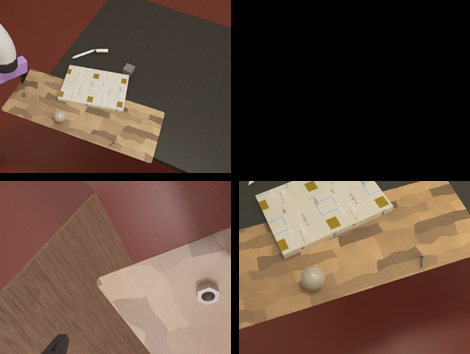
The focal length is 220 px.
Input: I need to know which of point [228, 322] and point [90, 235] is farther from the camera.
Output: Point [90, 235].
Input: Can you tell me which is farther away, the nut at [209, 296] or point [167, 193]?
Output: Point [167, 193].
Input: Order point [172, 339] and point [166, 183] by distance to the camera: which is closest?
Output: Point [172, 339].
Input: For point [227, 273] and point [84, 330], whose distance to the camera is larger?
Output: Point [84, 330].
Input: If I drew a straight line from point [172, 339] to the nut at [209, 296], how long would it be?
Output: About 2.7 in.
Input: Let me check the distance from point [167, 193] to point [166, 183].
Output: About 1.4 in.
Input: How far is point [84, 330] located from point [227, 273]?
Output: About 20.0 in.
